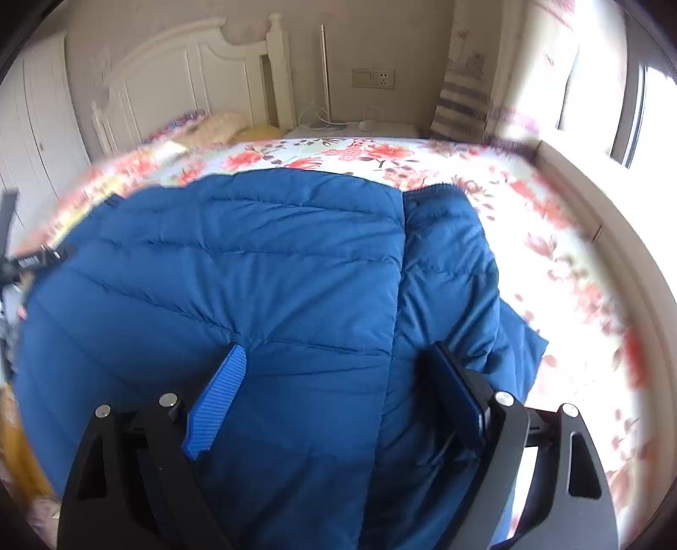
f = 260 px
### Looking at this photo, is the spot at pixel 384,116 farther from the camera than the spot at pixel 236,290?
Yes.

### What depth would a depth sensor at the camera report for the white headboard in meters? Leave out the unit. Don't guess: give "not visible" if it isn't shown.
0.870

### Let me know the depth of the striped curtain. In meters, please. Leave out the unit. Don't guess: give "not visible" if it isn't shown.
0.584

### Which is nearer to the camera, would you say: the spot at pixel 317,406 or the jacket at 254,275? Don't guess: give "not visible" if it isn't shown.
spot at pixel 317,406

### Work out how far the spot at pixel 367,323 is from the camera's viewpoint. In meters, please. Leave out the unit.
0.124

### What's the distance to the wall socket from the camera position in meters? Leave out the unit. Don't guess: give "not visible" if it isn't shown.
0.850

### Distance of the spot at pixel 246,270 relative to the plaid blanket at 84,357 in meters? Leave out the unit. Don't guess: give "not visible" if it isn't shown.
not visible

